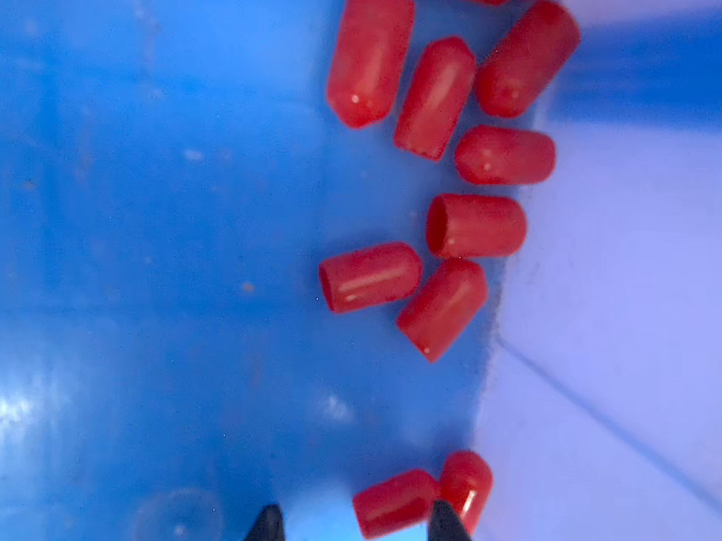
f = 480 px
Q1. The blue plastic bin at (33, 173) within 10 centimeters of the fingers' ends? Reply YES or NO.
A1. YES

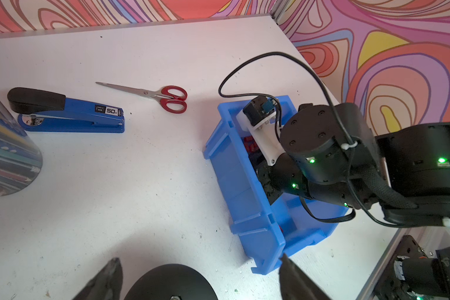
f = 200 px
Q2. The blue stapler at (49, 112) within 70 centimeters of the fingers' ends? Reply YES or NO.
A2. YES

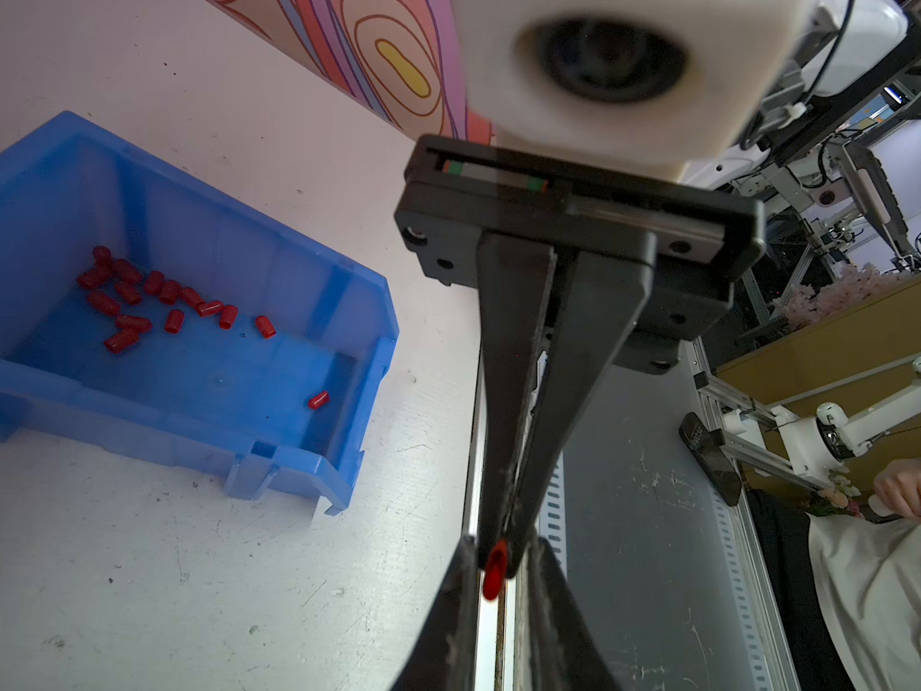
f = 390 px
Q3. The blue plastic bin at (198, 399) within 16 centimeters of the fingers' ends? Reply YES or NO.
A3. NO

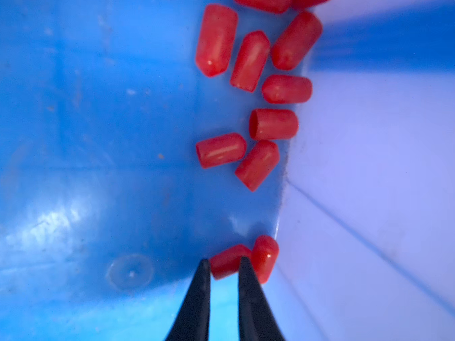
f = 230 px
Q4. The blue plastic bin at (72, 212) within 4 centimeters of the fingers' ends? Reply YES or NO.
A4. NO

